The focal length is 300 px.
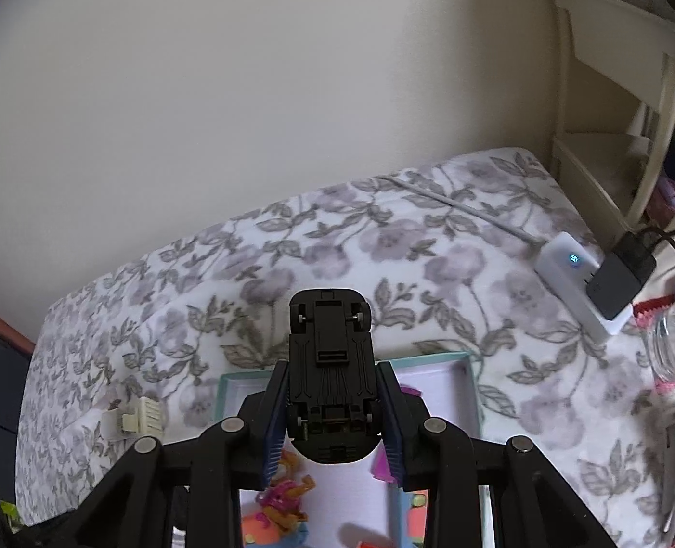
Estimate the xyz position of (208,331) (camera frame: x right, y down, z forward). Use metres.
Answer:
(-0.157, 0.069, 0.333)

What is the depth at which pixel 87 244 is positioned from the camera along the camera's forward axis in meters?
0.47

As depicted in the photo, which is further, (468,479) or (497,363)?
(497,363)

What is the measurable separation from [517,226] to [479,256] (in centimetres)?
6.6

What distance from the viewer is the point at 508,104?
33.0 cm

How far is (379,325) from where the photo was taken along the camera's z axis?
0.911ft

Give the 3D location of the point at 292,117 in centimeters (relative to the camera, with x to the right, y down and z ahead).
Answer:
(-5.8, -20.8, 34.9)

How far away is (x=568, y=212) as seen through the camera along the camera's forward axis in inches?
11.05

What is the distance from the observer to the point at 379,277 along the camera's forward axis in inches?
12.13

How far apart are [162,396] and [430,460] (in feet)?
1.16

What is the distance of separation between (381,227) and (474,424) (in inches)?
9.34

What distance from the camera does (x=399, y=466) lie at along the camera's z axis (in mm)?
65

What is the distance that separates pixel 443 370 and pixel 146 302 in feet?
1.45

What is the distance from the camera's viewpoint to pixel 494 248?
0.934ft

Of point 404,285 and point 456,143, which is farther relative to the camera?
point 456,143

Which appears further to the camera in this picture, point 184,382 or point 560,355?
point 184,382

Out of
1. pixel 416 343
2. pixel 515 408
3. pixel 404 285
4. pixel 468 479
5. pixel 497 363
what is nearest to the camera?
pixel 468 479

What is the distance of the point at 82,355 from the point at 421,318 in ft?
1.98

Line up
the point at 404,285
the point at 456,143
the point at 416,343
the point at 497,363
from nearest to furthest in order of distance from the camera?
the point at 497,363
the point at 416,343
the point at 404,285
the point at 456,143

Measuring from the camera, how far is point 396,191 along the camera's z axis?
0.38 metres

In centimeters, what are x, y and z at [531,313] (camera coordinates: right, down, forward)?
(18.3, 3.4, 23.5)

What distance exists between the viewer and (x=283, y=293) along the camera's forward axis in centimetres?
33.2

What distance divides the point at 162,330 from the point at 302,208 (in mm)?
262
